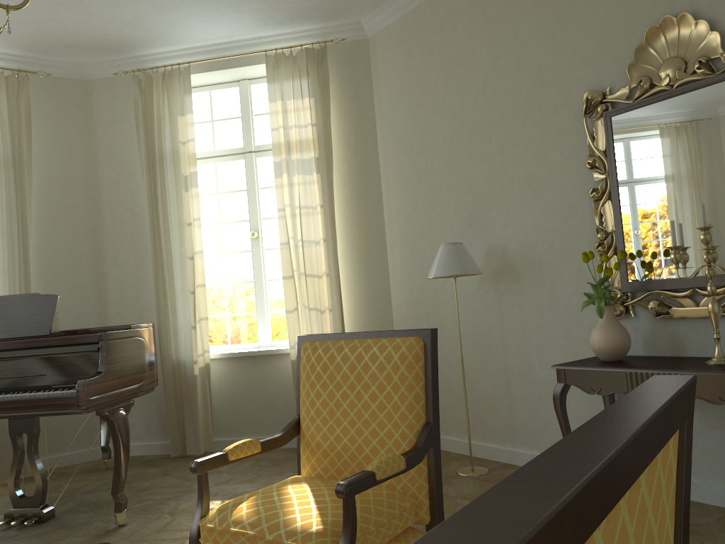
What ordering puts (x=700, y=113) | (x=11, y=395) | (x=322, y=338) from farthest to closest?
(x=11, y=395) → (x=700, y=113) → (x=322, y=338)

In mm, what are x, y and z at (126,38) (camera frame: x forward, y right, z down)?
(5328, -2004, -1980)

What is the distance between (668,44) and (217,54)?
149 inches

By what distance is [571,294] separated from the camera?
154 inches

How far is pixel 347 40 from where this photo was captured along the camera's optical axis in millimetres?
5501

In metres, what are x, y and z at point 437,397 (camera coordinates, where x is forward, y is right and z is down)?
(2.22, 0.27, 0.44)

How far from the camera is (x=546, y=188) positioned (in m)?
4.04

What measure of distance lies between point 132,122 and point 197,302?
182cm

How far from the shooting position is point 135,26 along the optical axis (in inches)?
202

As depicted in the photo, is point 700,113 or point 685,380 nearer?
point 685,380

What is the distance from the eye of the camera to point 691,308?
3285 millimetres

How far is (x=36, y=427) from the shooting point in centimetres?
400

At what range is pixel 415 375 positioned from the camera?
2.21m

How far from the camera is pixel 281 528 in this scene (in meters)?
1.88

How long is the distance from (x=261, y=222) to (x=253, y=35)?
1650 millimetres

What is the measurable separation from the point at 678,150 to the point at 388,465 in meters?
2.44

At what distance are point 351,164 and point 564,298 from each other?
2313 millimetres

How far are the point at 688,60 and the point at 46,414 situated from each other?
3935 millimetres

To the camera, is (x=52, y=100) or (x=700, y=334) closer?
(x=700, y=334)

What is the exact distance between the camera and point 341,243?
5452 mm

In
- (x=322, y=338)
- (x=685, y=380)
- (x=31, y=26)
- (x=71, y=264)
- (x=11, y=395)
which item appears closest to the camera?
(x=685, y=380)

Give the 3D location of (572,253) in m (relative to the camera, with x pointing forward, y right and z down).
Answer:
(3.90, 1.30, -0.11)
